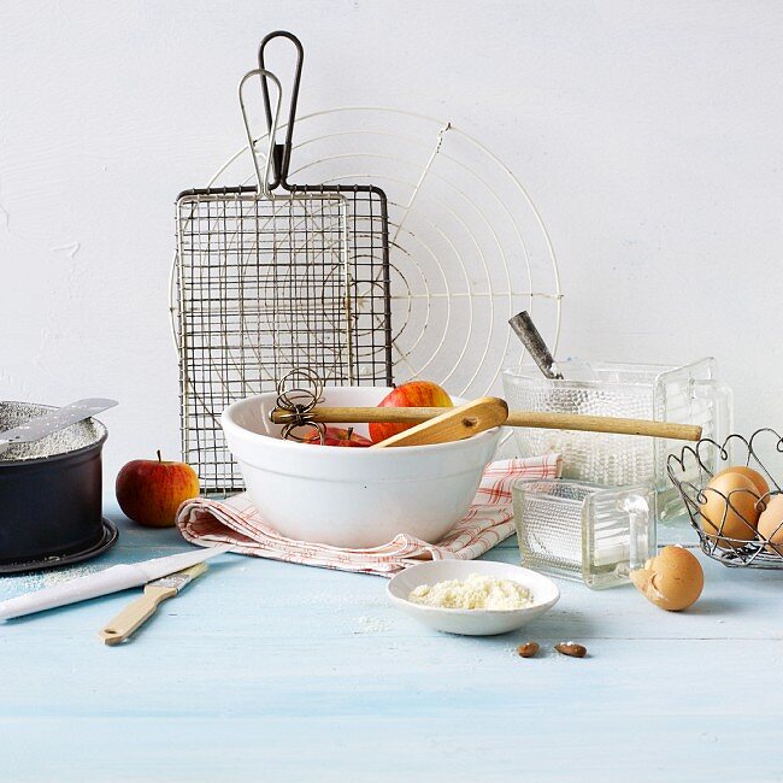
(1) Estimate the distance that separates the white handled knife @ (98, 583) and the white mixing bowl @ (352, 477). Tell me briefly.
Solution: Around 21 cm, point to point.
